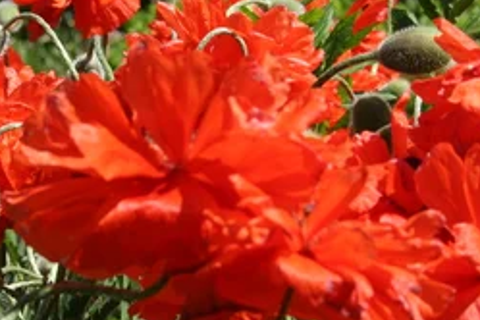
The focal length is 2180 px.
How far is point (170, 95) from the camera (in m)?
0.76
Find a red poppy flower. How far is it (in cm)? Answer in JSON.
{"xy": [159, 160], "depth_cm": 75.6}
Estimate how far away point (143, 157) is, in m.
0.76
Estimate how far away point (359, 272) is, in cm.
74.4
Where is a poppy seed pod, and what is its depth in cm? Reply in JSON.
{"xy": [413, 53], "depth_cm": 100.0}
